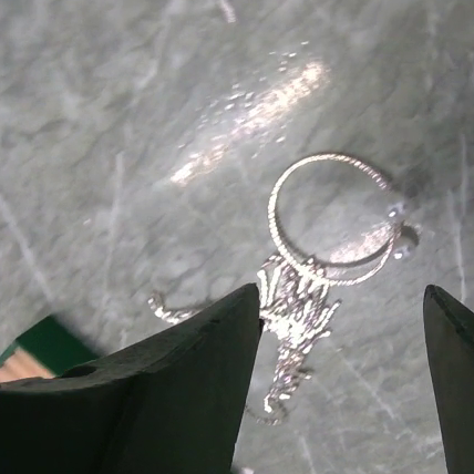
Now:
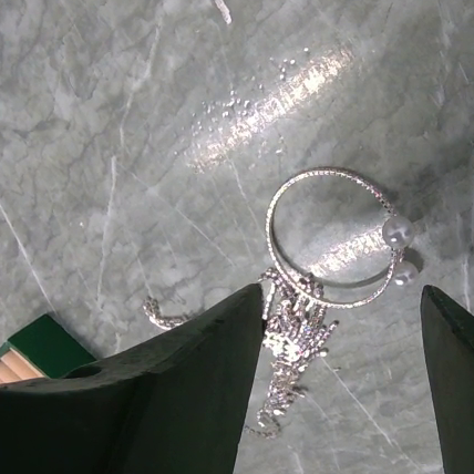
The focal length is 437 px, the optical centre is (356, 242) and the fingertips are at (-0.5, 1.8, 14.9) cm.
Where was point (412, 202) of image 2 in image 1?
[407, 180]
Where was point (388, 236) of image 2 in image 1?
[386, 212]
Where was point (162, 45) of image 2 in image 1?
[168, 45]
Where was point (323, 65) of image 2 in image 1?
[321, 57]
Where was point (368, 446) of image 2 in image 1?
[372, 424]
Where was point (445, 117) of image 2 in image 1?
[434, 100]
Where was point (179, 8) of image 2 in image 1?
[184, 9]
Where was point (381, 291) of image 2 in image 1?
[381, 267]
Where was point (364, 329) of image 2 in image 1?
[366, 306]
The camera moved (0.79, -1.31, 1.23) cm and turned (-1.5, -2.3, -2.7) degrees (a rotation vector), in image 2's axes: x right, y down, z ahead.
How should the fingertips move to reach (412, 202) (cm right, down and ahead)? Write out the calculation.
Same point in image 1: (407, 180)
Lens distortion: small
Without the rotation = (407, 180) rotated by (1.5, 2.3, 2.7) degrees = (428, 171)
Parallax in y = 171 − 202 = -31 px
Pixels from centre = 171 − 242 = -71 px
Depth = (focal length × move down − pixels from centre × move ahead) ÷ parallax = (437 × (-1.31) − (-71) × 1.23) ÷ (-31) = (-572.47 − (-87.33)) ÷ (-31) = -485.14 ÷ (-31) = 15.6 cm
Right of the camera = (x − centre x) × depth ÷ focal length = (412 − 356) × 15.6 ÷ 437 = 2.0 cm
Down from the camera = (y − centre y) × depth ÷ focal length = (202 − 242) × 15.6 ÷ 437 = -1.4 cm
Offset = (right, down, depth) − fingertips = (2.0, -1.4, 15.6) − (-0.5, 1.8, 14.9) = (2.5, -3.2, 0.7) cm
If I closed now, would that point be between the fingertips? no
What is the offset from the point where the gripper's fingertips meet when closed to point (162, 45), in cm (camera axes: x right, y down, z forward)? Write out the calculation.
Same point in image 1: (168, 45)
Lens distortion: small
Without the rotation = (168, 45) rotated by (1.5, 2.3, 2.7) degrees = (196, 26)
Parallax in x = 196 − 162 = 34 px
Pixels from centre = 196 − 356 = -160 px
Depth = (focal length × move right − pixels from centre × move ahead) ÷ parallax = (437 × 0.79 − (-160) × 1.23) ÷ 34 = (345.23 − (-196.8)) ÷ 34 = 542.03 ÷ 34 = 15.9 cm
Right of the camera = (x − centre x) × depth ÷ focal length = (162 − 356) × 15.9 ÷ 437 = -7.1 cm
Down from the camera = (y − centre y) × depth ÷ focal length = (45 − 242) × 15.9 ÷ 437 = -7.2 cm
Offset = (right, down, depth) − fingertips = (-7.1, -7.2, 15.9) − (-0.5, 1.8, 14.9) = (-6.6, -9.0, 1.0) cm
If I closed now, would that point be between the fingertips? no
